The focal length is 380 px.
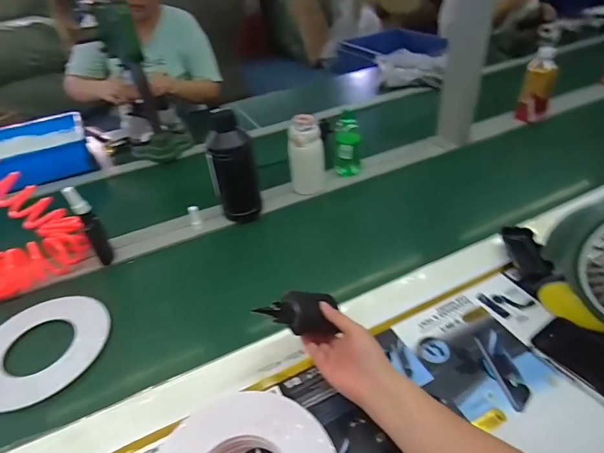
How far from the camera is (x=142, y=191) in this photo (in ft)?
3.406

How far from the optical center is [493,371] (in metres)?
0.492

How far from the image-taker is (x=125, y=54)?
0.945 metres

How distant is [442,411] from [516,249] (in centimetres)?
35.1

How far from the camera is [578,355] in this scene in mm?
507

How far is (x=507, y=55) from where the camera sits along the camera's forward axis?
1679 millimetres

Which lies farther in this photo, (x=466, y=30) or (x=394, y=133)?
(x=394, y=133)

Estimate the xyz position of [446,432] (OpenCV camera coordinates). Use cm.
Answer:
(14.7, 20.9, 38.7)

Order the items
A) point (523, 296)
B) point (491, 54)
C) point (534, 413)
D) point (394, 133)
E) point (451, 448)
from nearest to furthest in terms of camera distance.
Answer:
point (451, 448) < point (534, 413) < point (523, 296) < point (394, 133) < point (491, 54)

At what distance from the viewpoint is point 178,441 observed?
411 millimetres

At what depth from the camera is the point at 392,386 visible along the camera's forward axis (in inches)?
16.66

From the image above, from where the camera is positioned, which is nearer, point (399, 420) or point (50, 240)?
point (399, 420)

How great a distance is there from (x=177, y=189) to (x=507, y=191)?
1.011 m

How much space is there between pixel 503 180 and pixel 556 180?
172 mm

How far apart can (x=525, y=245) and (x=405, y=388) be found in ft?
1.222

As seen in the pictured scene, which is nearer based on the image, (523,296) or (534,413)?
(534,413)

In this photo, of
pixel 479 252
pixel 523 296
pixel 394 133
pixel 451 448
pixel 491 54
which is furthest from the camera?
pixel 491 54

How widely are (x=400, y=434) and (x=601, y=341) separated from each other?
0.993 feet

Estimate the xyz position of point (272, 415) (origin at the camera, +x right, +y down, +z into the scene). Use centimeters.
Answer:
(-3.2, 20.6, 41.7)

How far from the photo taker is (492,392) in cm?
47.1

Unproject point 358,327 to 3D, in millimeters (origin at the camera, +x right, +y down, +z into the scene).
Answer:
(68, 122, 460)

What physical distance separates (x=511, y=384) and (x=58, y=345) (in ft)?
2.149

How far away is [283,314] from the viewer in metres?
0.442
